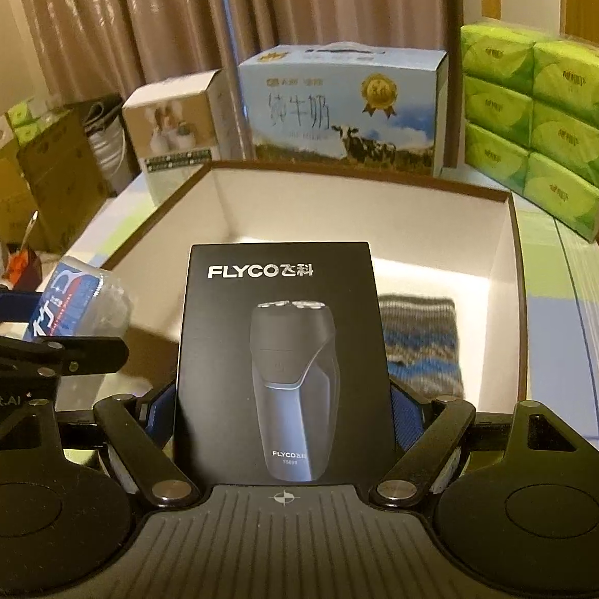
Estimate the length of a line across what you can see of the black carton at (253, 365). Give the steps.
Actual size: about 6.9 cm
Opposite edges: (179, 365), (386, 365)
Size in pixels = 386 - 179 = 207 px
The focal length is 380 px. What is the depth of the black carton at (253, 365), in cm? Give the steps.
Depth = focal length * actual size / size in pixels = 380 * 6.9 / 207 = 12.7 cm
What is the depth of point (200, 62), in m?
1.08
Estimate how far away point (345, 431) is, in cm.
11.0
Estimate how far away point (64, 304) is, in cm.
18.3
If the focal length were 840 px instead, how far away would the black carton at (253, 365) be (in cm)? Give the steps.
Depth = focal length * actual size / size in pixels = 840 * 6.9 / 207 = 28.0 cm
